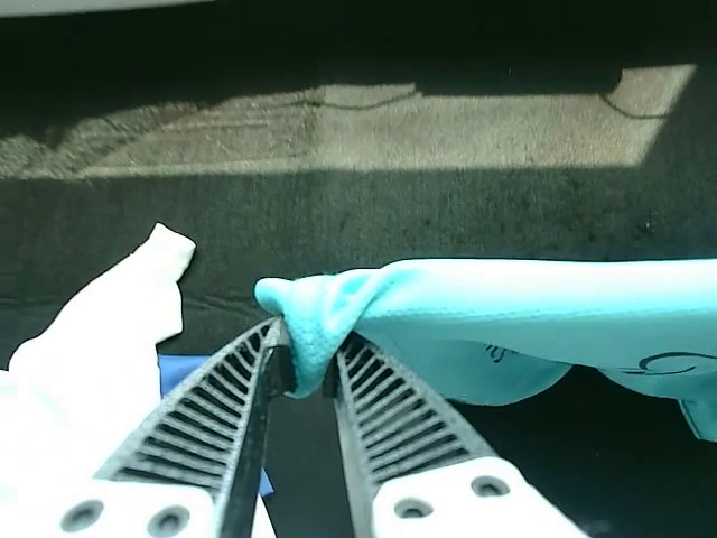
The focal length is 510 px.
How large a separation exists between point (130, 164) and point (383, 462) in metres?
0.472

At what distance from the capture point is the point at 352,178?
431 millimetres

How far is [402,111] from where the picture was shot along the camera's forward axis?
44.8 cm

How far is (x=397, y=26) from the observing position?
481 mm

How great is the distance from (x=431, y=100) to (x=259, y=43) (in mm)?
188

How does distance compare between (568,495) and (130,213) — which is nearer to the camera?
(568,495)

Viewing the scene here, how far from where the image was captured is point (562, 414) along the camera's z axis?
33.6cm

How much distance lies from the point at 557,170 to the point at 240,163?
0.268 meters

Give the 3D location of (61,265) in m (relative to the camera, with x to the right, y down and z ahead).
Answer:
(-0.257, 0.004, 0.464)

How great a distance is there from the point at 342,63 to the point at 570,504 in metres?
0.401

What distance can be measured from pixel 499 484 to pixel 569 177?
1.182 ft

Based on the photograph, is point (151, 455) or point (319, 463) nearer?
point (151, 455)

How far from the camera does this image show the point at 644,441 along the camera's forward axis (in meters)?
0.320

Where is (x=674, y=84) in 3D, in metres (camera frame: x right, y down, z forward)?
(0.261, -0.140, 0.404)

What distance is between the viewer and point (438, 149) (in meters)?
0.426

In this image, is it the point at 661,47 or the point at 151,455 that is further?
the point at 661,47

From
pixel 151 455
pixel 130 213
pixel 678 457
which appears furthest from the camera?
pixel 130 213

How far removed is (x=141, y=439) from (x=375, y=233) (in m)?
0.330

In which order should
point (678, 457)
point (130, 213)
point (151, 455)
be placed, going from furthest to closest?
point (130, 213) → point (678, 457) → point (151, 455)

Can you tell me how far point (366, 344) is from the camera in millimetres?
124

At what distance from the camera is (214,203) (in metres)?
0.453

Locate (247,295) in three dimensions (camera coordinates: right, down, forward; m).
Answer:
(-0.079, 0.028, 0.412)

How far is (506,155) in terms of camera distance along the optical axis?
0.411 m
